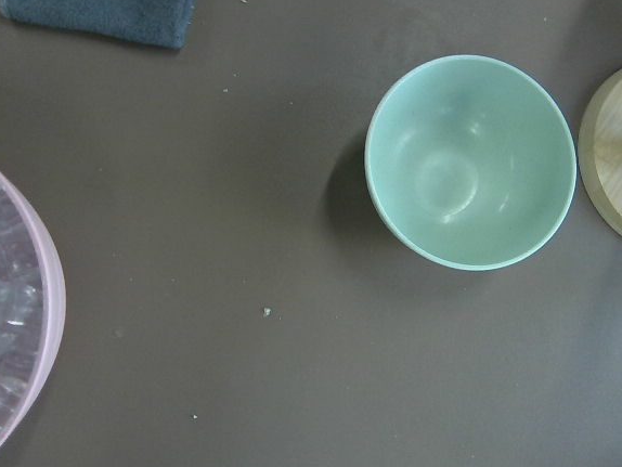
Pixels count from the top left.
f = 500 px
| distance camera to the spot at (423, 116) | 0.337 meters |
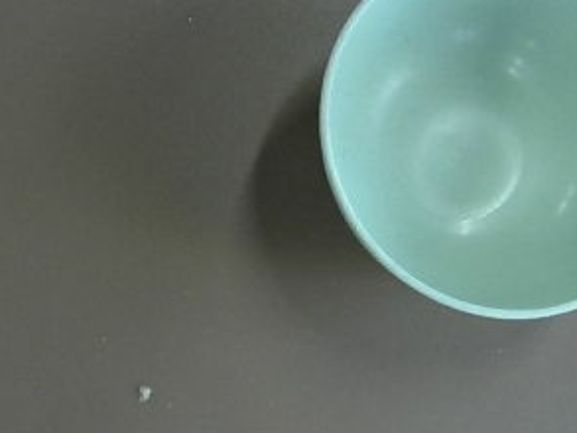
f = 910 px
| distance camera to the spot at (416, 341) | 0.360 meters |
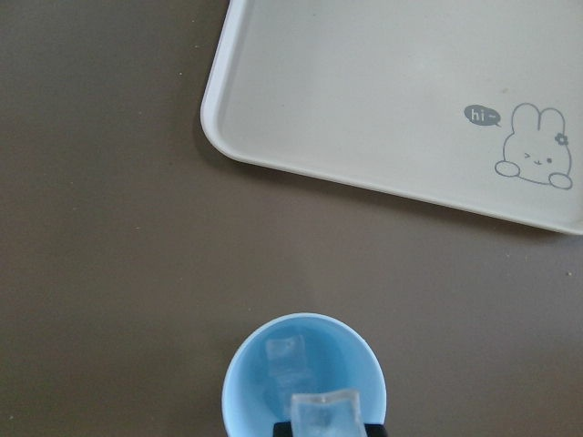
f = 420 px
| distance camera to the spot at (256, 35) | 0.319 meters |
